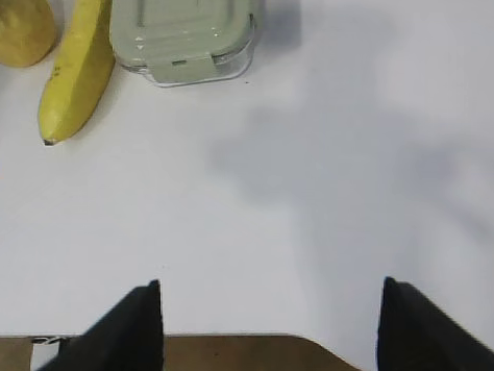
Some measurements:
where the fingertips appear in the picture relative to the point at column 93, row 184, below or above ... below
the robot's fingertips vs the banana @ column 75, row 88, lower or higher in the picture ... lower
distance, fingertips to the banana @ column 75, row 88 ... 325 mm
